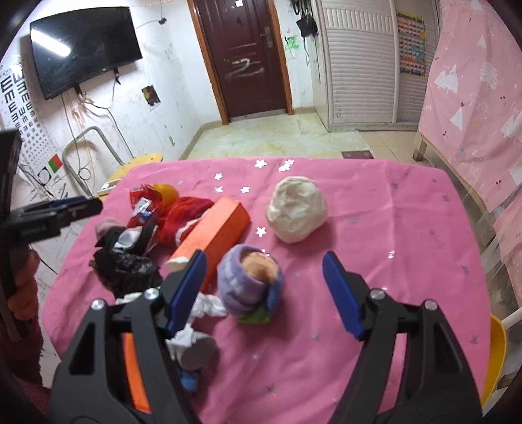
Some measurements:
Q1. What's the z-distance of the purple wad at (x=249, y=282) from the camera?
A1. approx. 11.7 cm

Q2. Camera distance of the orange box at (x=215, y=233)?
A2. approx. 16.9 cm

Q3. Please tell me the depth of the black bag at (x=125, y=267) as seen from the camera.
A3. approx. 13.8 cm

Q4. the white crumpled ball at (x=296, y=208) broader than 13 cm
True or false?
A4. false

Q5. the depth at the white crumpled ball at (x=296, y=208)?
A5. approx. 16.7 cm

